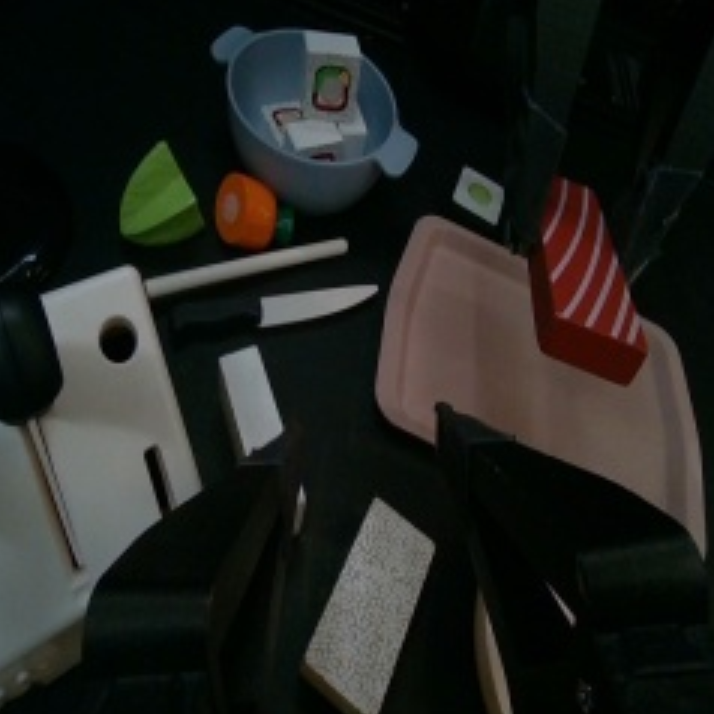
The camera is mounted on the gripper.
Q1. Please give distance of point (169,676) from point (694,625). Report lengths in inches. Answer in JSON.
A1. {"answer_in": 3.1}

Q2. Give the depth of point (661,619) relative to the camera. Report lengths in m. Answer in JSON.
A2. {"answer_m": 0.071}

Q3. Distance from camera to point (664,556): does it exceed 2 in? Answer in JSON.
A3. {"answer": true}

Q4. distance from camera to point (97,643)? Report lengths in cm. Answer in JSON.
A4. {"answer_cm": 6.8}

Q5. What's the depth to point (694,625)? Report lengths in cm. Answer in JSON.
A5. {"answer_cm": 7.1}

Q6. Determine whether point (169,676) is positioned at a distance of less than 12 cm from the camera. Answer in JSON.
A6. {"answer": true}

